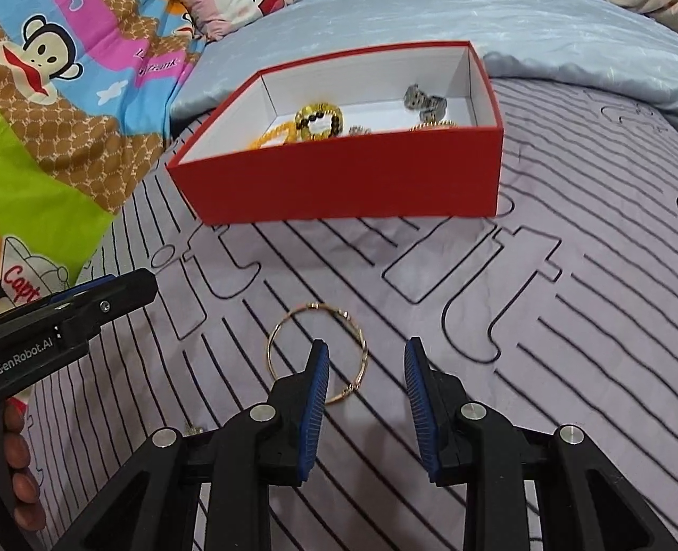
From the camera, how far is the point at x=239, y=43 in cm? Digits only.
56.8
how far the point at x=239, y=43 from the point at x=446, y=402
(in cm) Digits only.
77.0
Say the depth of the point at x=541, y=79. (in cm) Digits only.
28.1
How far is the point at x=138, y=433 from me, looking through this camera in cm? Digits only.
17.3
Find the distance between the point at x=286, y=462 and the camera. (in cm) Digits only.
6.6
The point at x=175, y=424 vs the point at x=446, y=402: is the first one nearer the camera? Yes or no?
no
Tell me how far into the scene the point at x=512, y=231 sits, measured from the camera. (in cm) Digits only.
18.2
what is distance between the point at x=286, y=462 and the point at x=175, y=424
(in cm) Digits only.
14.7
